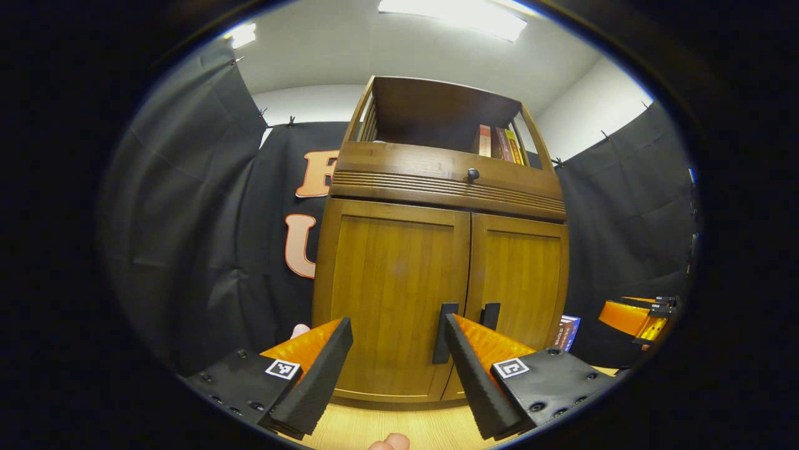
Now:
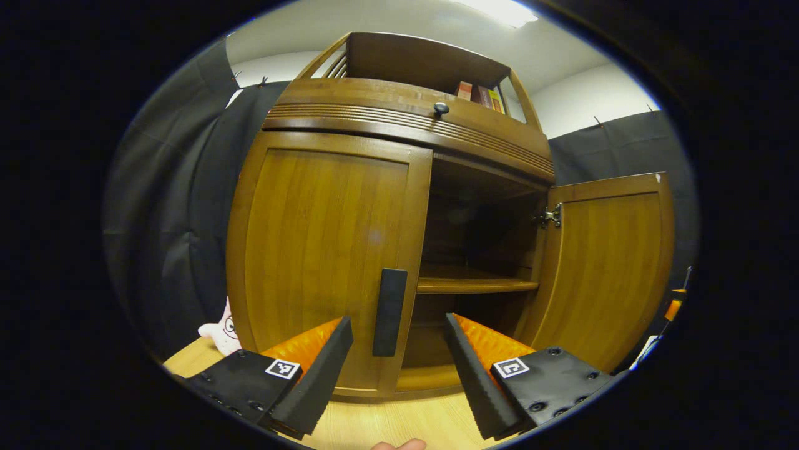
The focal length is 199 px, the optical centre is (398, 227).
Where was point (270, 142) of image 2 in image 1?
[343, 209]
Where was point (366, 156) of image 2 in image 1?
[422, 222]
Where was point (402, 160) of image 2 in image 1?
[448, 224]
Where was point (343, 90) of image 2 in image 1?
[391, 159]
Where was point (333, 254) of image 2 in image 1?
[403, 295]
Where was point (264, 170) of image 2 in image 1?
[342, 233]
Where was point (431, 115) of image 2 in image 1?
[464, 180]
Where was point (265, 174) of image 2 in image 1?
[343, 237]
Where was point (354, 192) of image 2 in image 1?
[417, 250]
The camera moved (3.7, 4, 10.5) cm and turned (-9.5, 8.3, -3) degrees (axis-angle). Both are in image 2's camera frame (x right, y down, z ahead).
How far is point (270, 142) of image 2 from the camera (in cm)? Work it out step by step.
Match in image 1: (343, 209)
Lens distortion: too large to triangulate
Estimated depth ≈ 22.2 cm
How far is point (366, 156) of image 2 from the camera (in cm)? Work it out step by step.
Match in image 1: (422, 222)
Lens distortion: too large to triangulate
Estimated depth ≈ 25.4 cm
